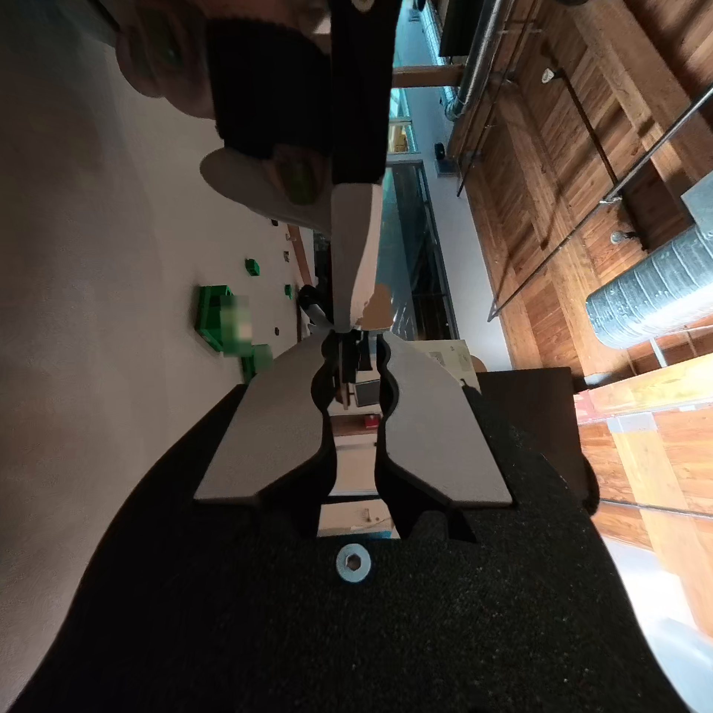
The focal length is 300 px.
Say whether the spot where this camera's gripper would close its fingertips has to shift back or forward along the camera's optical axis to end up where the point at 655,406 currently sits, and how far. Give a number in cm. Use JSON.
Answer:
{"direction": "forward", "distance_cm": 195.5}

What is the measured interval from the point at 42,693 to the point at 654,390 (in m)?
2.949

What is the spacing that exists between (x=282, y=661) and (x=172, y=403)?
14.1 cm

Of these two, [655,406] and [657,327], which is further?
[655,406]

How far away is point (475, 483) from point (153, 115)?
217 millimetres

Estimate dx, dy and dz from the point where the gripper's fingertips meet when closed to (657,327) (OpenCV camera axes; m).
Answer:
(1.846, -0.167, 1.694)

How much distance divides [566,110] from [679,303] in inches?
120.20

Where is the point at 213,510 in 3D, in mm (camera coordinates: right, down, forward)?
(-29, 31, 60)

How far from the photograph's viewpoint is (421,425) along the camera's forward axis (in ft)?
0.262

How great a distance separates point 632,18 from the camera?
8.116 feet

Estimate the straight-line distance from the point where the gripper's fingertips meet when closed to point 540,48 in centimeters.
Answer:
554.8

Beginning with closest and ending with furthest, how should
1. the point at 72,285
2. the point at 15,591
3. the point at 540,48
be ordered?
the point at 15,591, the point at 72,285, the point at 540,48

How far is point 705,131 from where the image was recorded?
2.061 m

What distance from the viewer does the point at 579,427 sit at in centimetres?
354.6

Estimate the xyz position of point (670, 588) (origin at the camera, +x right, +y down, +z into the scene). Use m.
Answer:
(2.392, 1.762, 2.277)

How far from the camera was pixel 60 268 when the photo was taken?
9.6cm

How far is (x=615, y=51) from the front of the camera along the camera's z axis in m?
2.353

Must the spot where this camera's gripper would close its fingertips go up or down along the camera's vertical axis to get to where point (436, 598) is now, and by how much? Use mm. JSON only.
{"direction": "down", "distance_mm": 47}

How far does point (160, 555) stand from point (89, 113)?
6.08 inches

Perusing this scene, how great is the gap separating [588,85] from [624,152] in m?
0.941

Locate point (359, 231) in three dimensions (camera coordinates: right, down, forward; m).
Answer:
(0.001, -0.040, 0.095)

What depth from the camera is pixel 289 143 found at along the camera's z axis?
0.087 metres

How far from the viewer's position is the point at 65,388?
9.5 cm

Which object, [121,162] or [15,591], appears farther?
[121,162]

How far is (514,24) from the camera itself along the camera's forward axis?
12.052 ft

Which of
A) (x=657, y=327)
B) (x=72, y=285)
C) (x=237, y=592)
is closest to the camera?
(x=237, y=592)

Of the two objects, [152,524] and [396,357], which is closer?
[152,524]
